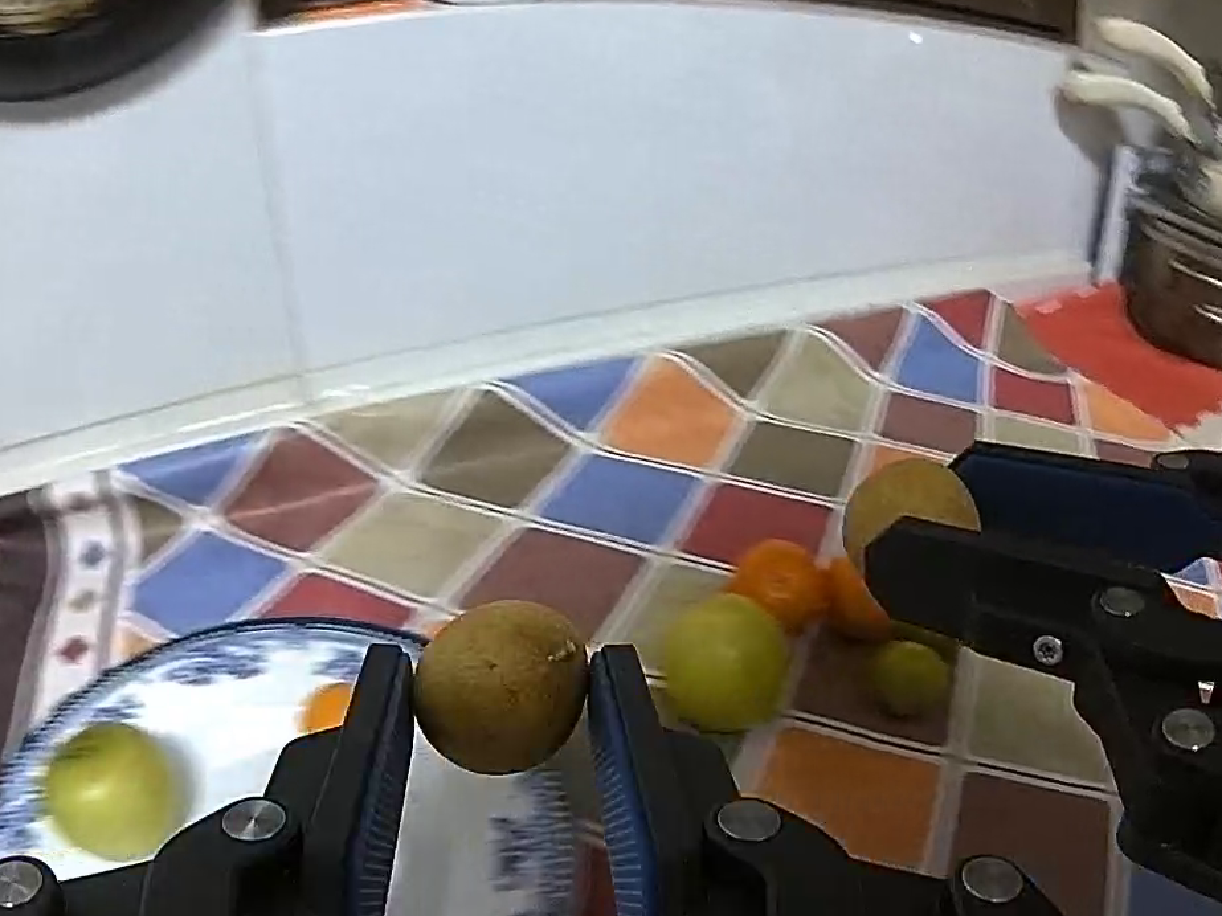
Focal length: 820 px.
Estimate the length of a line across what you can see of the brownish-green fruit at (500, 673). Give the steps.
Physical span ≈ 2.7 cm
Edges: (500, 601), (500, 775)
Span in pixels = 775 − 601 = 174 px
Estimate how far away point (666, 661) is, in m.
0.287
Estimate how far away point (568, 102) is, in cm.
41.6
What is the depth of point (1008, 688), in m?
0.285
